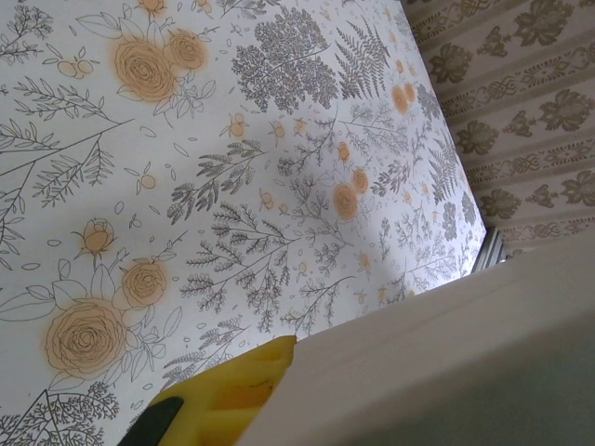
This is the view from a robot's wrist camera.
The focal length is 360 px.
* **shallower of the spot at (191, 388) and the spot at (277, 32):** spot at (191, 388)
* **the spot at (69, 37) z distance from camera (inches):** 8
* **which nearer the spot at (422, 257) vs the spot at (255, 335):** spot at (255, 335)
